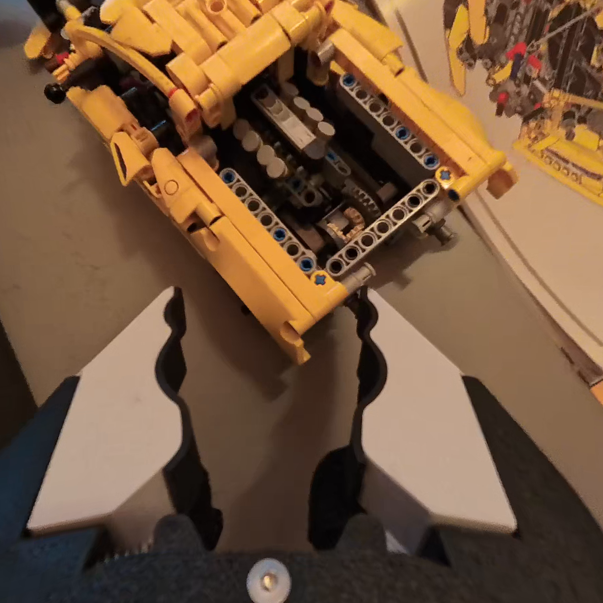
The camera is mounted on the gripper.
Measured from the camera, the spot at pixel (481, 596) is 4.7 cm away.
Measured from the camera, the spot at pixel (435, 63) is 18.7 cm away.
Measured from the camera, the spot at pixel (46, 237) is 18.9 cm away.
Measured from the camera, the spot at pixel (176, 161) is 14.8 cm away.
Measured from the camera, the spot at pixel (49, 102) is 20.6 cm away.
